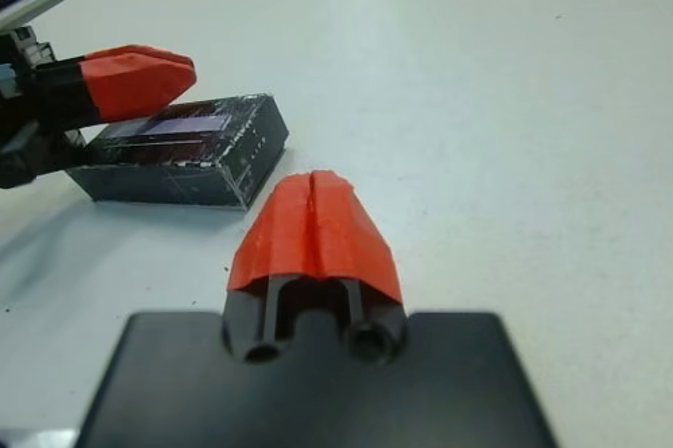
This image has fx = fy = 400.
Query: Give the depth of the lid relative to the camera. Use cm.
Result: 18.9 cm
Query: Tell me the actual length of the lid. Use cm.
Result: 11.8 cm
